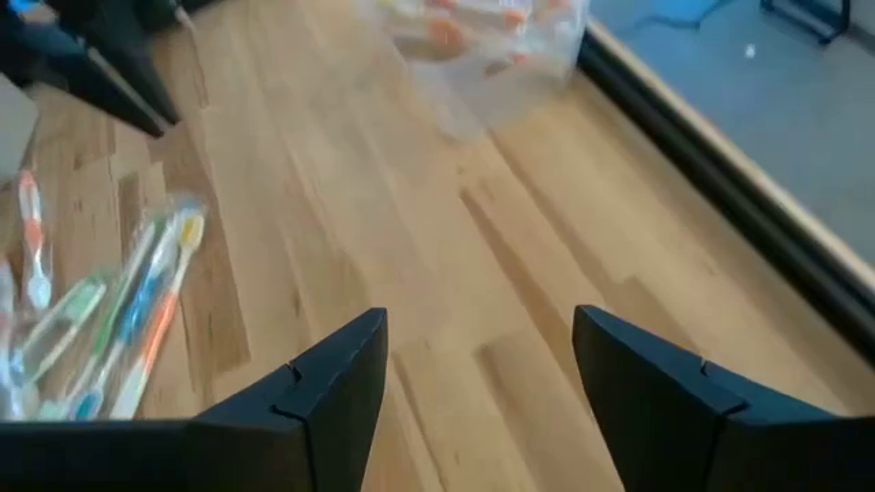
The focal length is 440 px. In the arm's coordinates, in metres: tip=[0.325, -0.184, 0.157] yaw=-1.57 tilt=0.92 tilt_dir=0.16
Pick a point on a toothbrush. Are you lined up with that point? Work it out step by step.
Toothbrush: pixel (131, 390)
Going straight down, the gripper lands at: (523, 429)
Offset right in the picture ≈ -0.259 m
Offset up in the picture ≈ 0.028 m
Picture right, in the arm's axes = (cos(yaw), sin(yaw)) = (cos(-1.57), sin(-1.57)) = (0.001, -1.000)
Picture up, in the arm's axes = (-sin(yaw), cos(yaw)) = (1.000, 0.001)
Move = offset right · picture right + offset up · picture up = -0.259 · (0.001, -1.000) + 0.028 · (1.000, 0.001) = (0.028, 0.259) m
Target = tip + move = (0.325, -0.184) + (0.028, 0.259) = (0.353, 0.075) m
Distance to move = √(0.028² + 0.259²) = 0.261 m
Lined up (within 0.02 m)? 0.261 ≥ 0.02, so no
